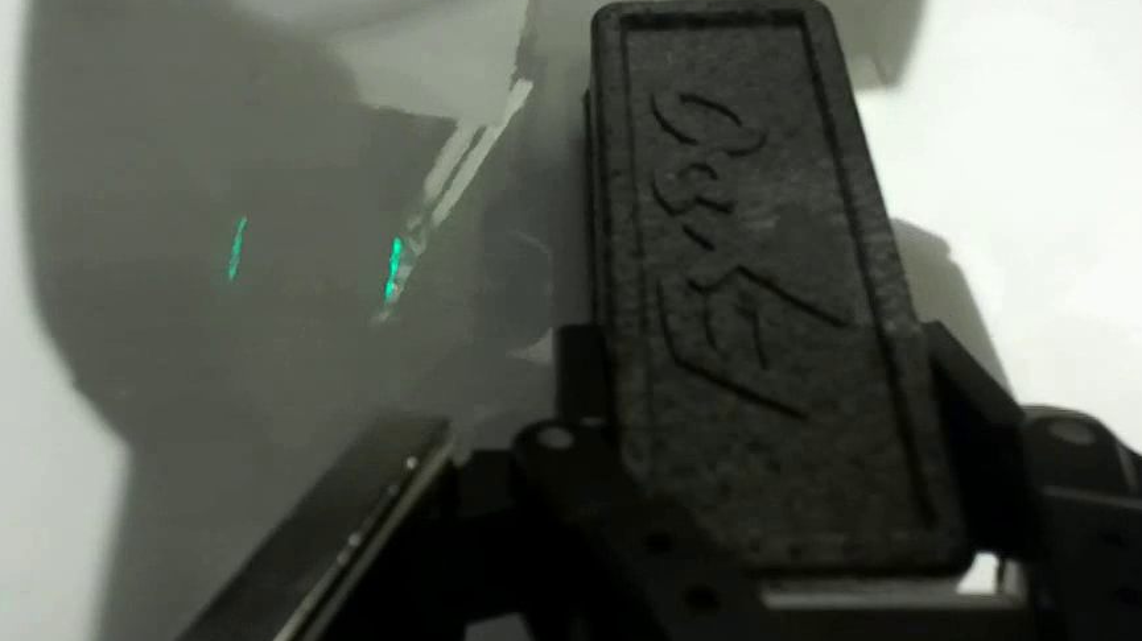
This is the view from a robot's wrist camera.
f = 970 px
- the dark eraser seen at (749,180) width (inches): 2
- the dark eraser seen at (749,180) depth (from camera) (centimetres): 16
